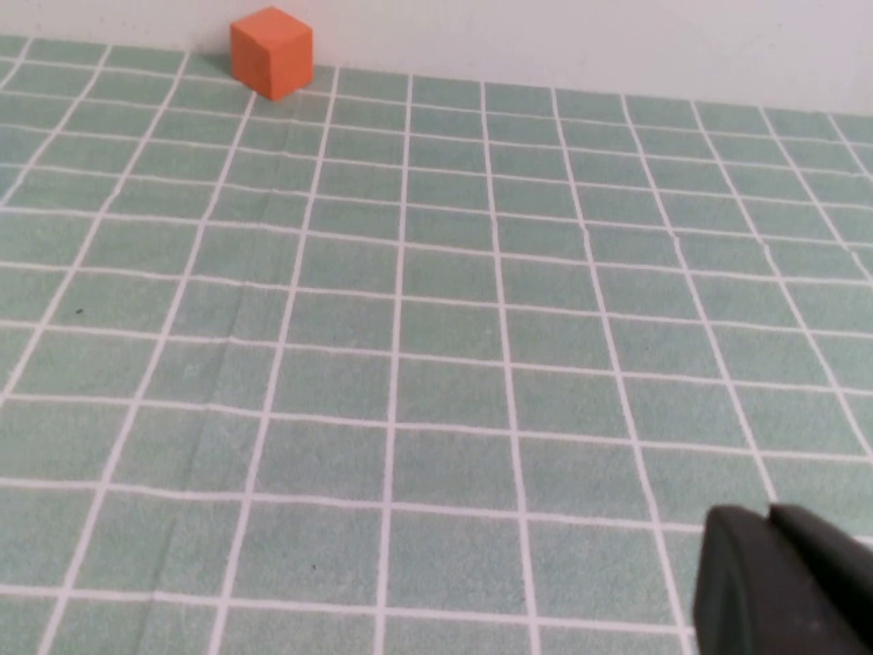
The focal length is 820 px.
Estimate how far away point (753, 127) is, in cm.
58.5
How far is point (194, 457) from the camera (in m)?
0.309
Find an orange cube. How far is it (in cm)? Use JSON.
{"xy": [272, 51], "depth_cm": 51.4}
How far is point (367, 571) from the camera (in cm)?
28.2
